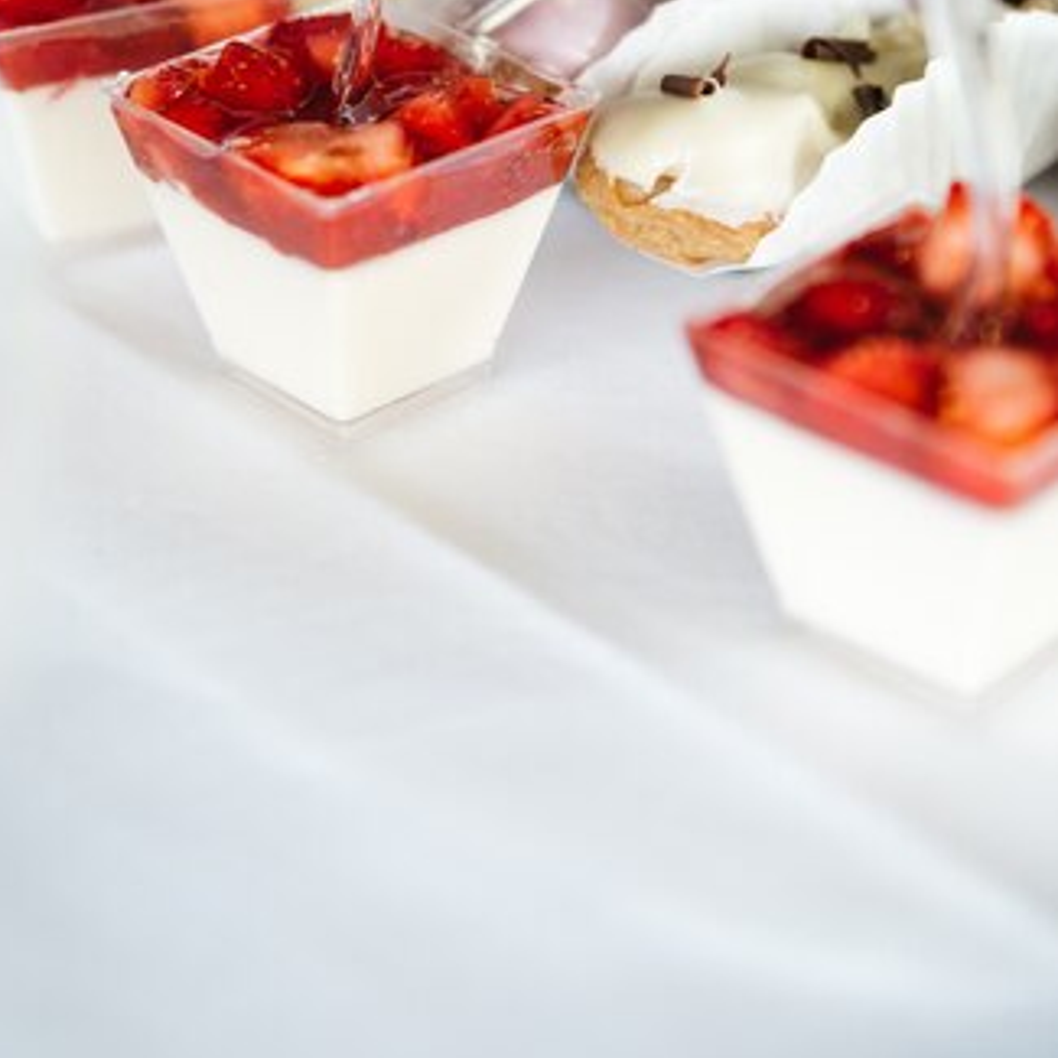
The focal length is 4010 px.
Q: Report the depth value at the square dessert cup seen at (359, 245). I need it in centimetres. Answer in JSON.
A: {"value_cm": 55.6}
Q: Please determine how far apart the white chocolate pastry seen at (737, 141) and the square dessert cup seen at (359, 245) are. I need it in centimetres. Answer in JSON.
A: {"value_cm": 7.1}
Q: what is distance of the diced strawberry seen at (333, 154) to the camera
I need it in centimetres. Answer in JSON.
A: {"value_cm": 55.5}
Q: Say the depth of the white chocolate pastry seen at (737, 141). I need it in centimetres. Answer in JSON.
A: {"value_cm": 59.7}
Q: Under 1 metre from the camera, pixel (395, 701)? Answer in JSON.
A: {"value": true}
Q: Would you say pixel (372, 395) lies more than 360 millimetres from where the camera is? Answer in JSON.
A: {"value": true}
